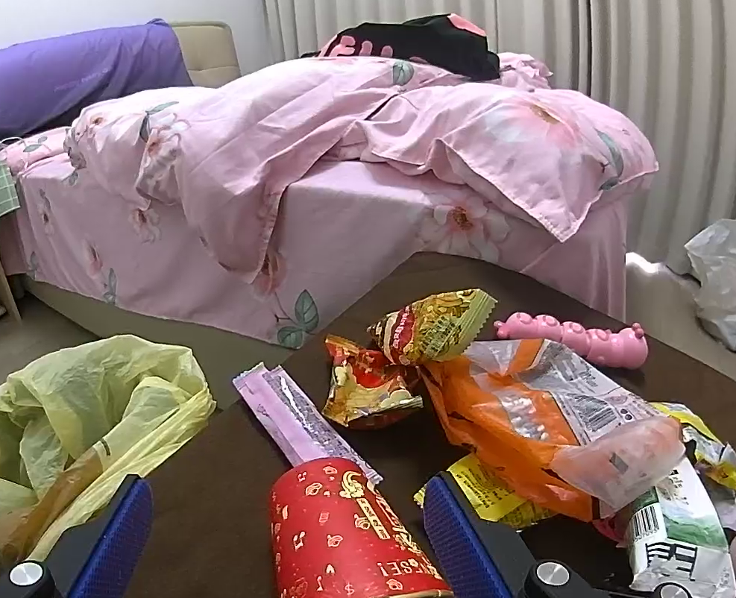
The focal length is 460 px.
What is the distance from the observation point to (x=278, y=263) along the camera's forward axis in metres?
0.656

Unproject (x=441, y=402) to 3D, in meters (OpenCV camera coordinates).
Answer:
(0.044, 0.059, 0.263)

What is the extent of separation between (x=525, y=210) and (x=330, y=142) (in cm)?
30.5

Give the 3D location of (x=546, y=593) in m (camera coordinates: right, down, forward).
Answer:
(0.035, 0.050, 0.067)

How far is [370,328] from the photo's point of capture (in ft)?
1.143

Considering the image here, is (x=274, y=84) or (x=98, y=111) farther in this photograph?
(x=98, y=111)

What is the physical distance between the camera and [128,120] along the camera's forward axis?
0.665m

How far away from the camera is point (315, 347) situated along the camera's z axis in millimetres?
356

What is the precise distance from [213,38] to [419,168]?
2.249 meters

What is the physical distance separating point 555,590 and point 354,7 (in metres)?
2.665

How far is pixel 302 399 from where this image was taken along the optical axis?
28.1 cm

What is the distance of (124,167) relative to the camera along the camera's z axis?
2.194ft

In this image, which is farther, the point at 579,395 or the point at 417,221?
the point at 417,221

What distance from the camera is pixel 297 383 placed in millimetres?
317

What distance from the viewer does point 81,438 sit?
305 millimetres

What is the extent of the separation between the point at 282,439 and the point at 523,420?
0.460 feet

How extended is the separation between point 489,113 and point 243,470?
418mm

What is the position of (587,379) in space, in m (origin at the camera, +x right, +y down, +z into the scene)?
(0.148, 0.047, 0.280)

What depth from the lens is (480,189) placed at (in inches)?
18.36

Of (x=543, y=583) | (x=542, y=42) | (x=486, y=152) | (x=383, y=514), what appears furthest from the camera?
(x=542, y=42)

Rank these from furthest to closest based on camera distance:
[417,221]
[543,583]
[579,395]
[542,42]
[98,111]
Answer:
[542,42]
[98,111]
[417,221]
[579,395]
[543,583]

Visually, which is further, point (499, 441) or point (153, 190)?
point (153, 190)

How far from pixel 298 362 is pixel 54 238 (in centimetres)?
114.3
